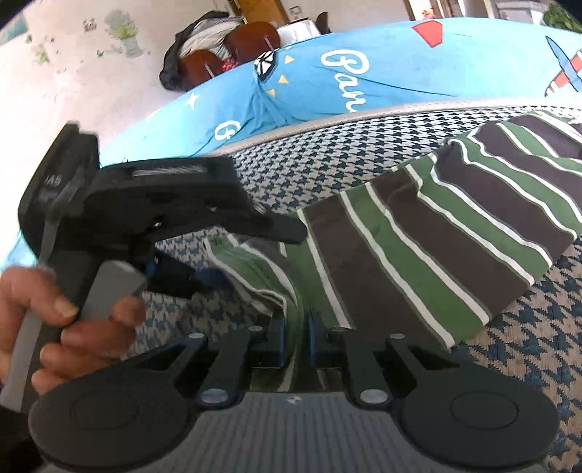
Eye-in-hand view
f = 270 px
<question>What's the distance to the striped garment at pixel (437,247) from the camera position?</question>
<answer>191 millimetres.</answer>
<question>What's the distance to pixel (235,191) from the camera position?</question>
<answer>120 millimetres.</answer>
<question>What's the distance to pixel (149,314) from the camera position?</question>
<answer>264 millimetres.</answer>
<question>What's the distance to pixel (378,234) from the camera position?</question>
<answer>224 millimetres.</answer>
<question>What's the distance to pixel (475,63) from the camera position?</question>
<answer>308 millimetres.</answer>
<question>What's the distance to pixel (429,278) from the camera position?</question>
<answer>176 millimetres.</answer>
